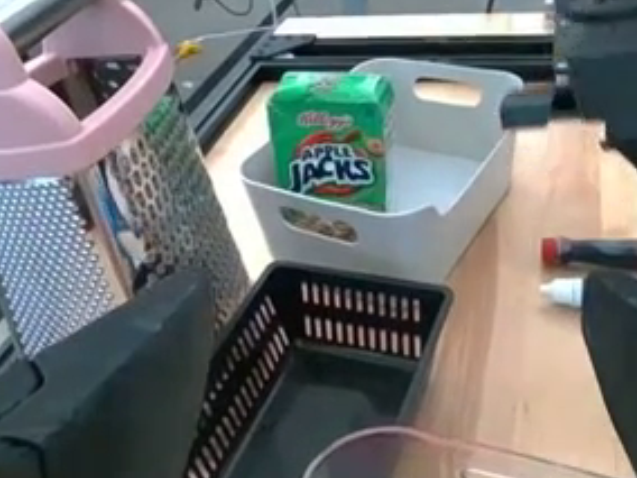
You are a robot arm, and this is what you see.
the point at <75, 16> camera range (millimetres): 364
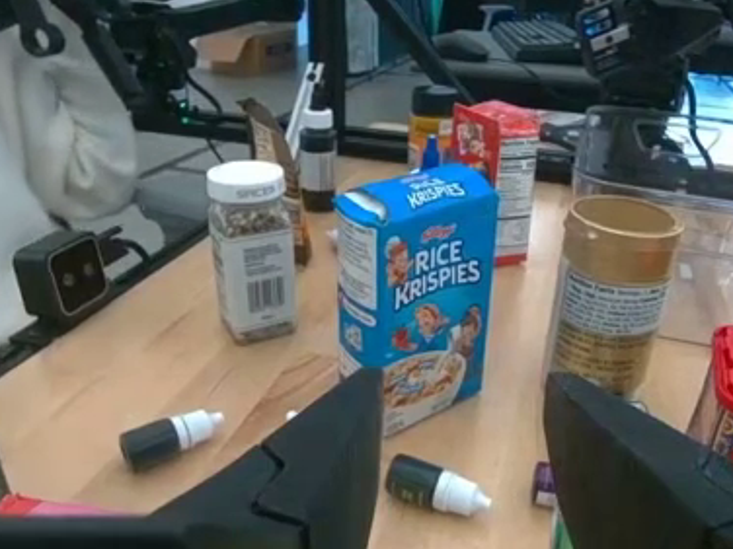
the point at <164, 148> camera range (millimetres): 867
